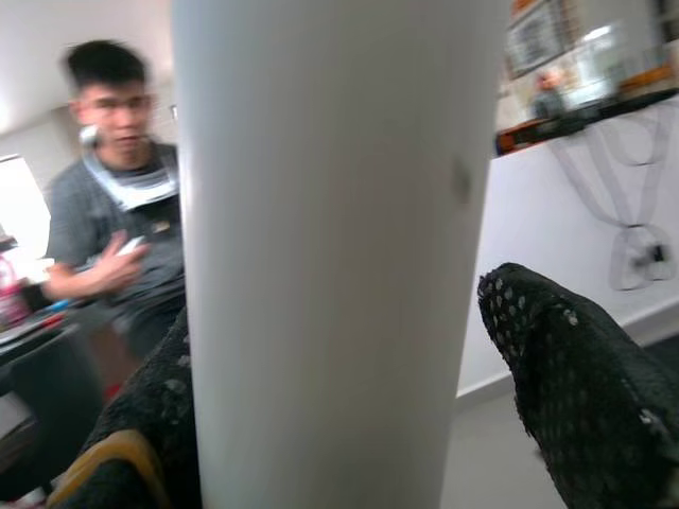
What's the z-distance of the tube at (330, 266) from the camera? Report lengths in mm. The camera is 54 millimeters from the tube at (330, 266).
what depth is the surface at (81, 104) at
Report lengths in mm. Close to 979 millimeters.
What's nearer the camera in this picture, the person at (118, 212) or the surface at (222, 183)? The surface at (222, 183), by the look of it.
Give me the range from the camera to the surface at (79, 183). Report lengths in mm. Its depth is about 1067 millimeters.
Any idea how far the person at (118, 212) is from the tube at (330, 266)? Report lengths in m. About 1.21 meters apart.
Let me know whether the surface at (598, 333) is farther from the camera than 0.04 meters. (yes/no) yes
